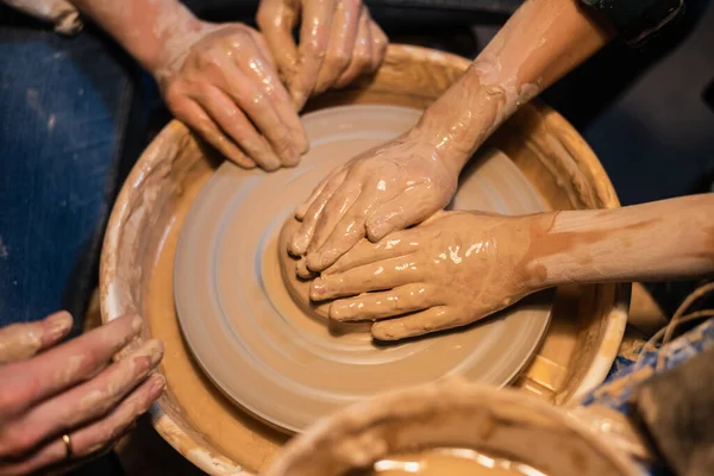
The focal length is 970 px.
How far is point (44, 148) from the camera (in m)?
0.888
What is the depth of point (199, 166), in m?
0.876
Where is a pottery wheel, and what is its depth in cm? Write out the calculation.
Position in the image: (292, 338)
Edge pixels: (177, 292), (545, 295)
Size in pixels = √((545 − 177)² + (295 − 292)²) = 368 px
Physical size ≈ 29.2 cm
Distance from the camera = focal length × physical size / size in pixels = 970 × 29.2 / 368 = 77.0 cm
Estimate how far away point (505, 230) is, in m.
0.715
